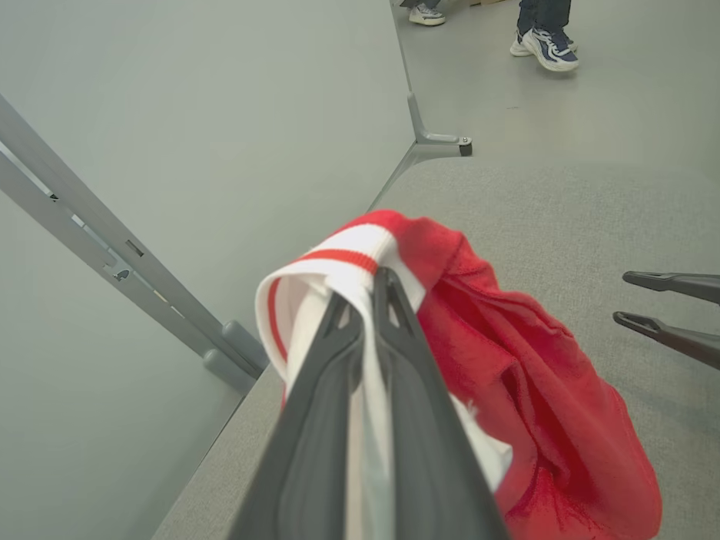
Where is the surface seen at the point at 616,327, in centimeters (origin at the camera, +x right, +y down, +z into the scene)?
(28.3, 6.3, 41.0)

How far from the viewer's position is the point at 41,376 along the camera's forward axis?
0.503 meters

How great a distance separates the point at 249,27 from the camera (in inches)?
26.69

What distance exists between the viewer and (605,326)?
41.3 cm

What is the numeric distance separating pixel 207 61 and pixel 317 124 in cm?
31.1

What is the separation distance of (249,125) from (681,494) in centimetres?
79.8

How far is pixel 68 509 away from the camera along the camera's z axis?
56.0 centimetres

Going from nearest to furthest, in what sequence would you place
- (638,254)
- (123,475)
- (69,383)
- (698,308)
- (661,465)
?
(661,465) → (698,308) → (638,254) → (69,383) → (123,475)

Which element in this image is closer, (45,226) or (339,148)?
(45,226)

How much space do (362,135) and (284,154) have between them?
318 millimetres

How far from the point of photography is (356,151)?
1.040 meters

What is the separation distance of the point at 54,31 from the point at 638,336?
78.0 centimetres

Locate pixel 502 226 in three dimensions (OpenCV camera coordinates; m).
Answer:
(0.214, -0.066, 0.559)

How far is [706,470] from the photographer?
12.44 inches

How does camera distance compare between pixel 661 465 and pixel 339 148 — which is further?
pixel 339 148

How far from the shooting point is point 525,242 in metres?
0.525

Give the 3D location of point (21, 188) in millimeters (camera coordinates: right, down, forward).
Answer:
(-424, -102, 448)

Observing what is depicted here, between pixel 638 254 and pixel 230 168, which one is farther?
pixel 230 168

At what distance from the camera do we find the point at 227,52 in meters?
0.651

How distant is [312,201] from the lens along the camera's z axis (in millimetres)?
920

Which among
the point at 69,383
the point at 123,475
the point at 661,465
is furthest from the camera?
the point at 123,475

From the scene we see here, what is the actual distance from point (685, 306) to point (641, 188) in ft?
0.720

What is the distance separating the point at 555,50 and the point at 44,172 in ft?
6.519
